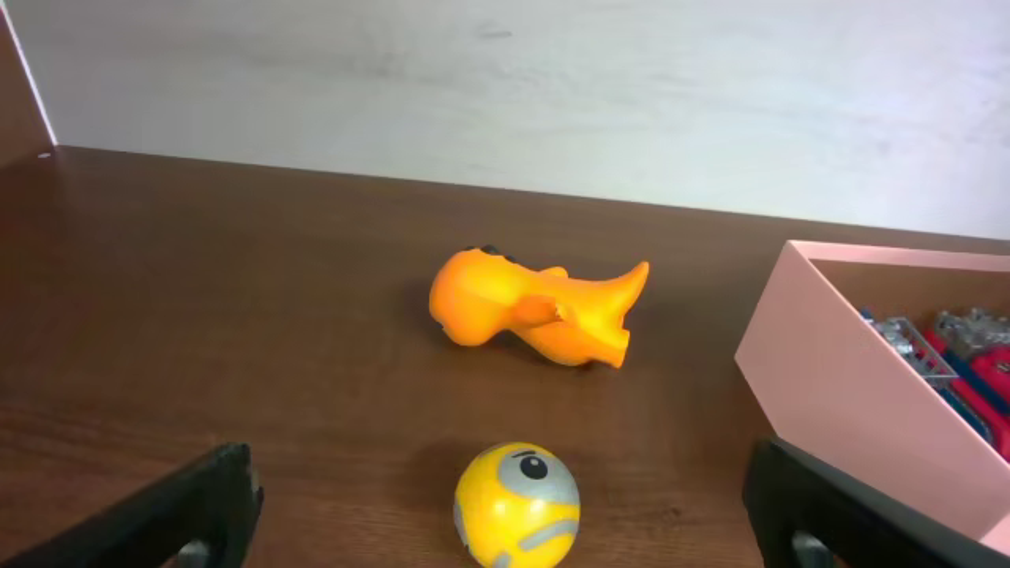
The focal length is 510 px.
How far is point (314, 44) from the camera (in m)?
0.544
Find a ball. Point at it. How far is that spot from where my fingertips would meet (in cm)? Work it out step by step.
Where the fingertips would meet: pixel (502, 466), depth ≈ 9.5 cm
Ball: pixel (516, 505), depth ≈ 21.7 cm
Forward = object depth - fingertip depth = 21.7 - 9.5 = 12.2 cm
Right of the fingertips ≈ 0.5 cm
Down from the fingertips ≈ 6.0 cm
Straight-line distance = sqrt(forward^2 + right^2 + down^2) = sqrt(12.2^2 + 0.5^2 + 6.0^2) = 13.6 cm
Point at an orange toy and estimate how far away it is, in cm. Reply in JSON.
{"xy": [535, 308], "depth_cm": 32.6}
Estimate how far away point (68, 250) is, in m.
0.429
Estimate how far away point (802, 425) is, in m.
0.300
